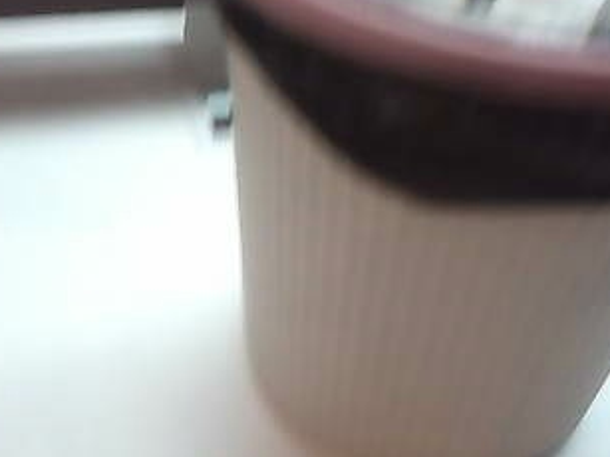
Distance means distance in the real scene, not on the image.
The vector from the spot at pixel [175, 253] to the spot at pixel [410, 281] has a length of twenty-four centimetres.
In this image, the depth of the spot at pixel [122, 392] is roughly forty-five centimetres.
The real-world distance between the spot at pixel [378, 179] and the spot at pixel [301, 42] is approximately five centimetres.
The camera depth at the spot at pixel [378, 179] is twenty-nine centimetres.
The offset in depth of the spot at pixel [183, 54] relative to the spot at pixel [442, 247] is thirty-nine centimetres.
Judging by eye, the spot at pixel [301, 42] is twenty-seven centimetres from the camera.
